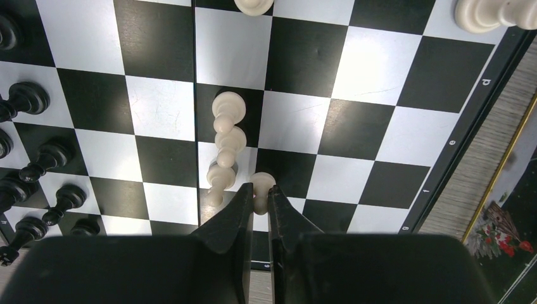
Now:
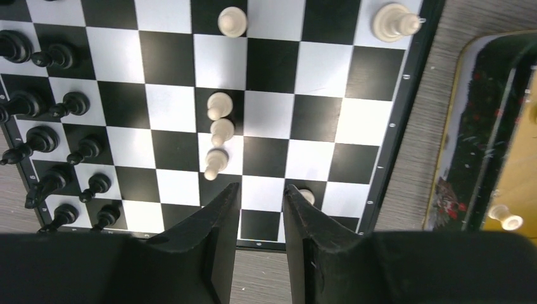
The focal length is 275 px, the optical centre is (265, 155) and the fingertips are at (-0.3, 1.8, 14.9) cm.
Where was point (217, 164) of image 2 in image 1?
[222, 184]
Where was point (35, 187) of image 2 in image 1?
out of view
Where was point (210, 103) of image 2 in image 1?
[216, 107]
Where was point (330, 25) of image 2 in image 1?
[396, 5]
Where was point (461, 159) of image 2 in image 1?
[533, 187]
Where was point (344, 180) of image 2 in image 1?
[378, 203]
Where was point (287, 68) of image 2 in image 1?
[325, 63]
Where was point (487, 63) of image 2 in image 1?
out of view
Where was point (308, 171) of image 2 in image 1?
[335, 192]
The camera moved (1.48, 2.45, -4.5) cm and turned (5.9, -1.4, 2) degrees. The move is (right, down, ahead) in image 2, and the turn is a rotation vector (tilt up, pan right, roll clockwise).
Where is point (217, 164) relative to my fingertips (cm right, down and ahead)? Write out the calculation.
Match in image 1: (222, 184)
Lens distortion: small
Corrected for the turn = (222, 184) rotated by (-5.9, 1.4, -2) degrees = (230, 214)
Shift in y = 214 - 164 = 50 px
Pixels from centre = 214 - 155 = 59 px
Depth = (focal length * move down - pixels from centre * move ahead) / shift = (275 * 2.45 - 59 * (-4.5)) / 50 = (673.75 - (-265.5)) / 50 = 939.25 / 50 = 18.8 cm
Right of the camera = (x - centre x) * depth / focal length = (217 - 265) * 18.8 / 275 = -3.3 cm
Down from the camera = (y - centre y) * depth / focal length = (164 - 155) * 18.8 / 275 = 0.6 cm
Offset = (right, down, depth) - fingertips = (-3.3, 0.6, 18.8) - (-0.3, 1.8, 14.9) = (-3.0, -1.2, 3.9) cm
Would the fingertips close on that exact spot? no
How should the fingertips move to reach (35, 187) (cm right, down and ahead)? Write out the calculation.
Match in image 1: out of view, so can't triangulate
Depth ≈ 18.7 cm
Right of the camera ≈ -15.8 cm
Down from the camera ≈ 2.2 cm
Offset = (right, down, depth) - fingertips = (-15.8, 2.2, 18.7) - (-0.3, 1.8, 14.9) = (-15.5, 0.4, 3.8) cm
Would the fingertips close on that exact spot? no
